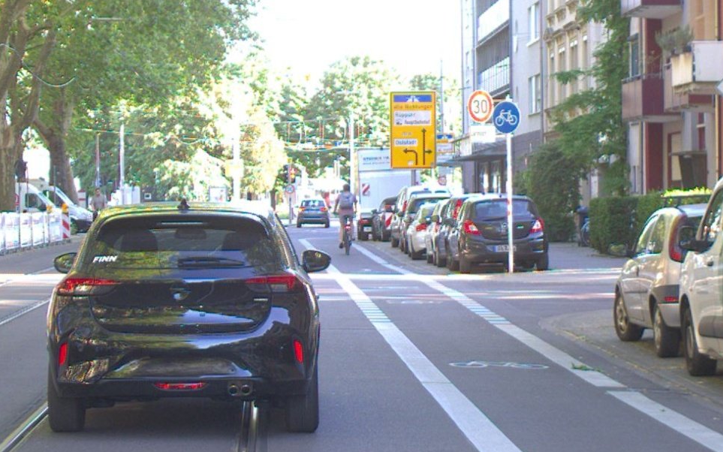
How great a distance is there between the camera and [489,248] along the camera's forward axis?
4898cm

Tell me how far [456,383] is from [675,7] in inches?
1911

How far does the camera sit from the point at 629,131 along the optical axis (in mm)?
73938

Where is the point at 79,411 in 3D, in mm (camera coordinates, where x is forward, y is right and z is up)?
(15501, -1703, -1113)

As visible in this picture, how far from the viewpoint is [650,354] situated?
25.0m

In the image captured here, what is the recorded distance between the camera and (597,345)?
2633 cm

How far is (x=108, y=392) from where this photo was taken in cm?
1515

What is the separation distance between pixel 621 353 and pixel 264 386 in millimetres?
10550

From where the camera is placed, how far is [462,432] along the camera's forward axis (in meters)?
16.6

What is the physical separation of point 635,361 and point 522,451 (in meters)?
9.18

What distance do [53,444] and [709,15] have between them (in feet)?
173

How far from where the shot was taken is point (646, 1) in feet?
242

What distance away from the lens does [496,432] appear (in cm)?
1648

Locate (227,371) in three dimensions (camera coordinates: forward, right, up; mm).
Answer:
(15115, -788, -850)

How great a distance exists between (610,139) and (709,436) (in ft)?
188

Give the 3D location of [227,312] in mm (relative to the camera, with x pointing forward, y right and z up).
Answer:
(15221, -790, -509)

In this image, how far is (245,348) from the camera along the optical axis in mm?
15194
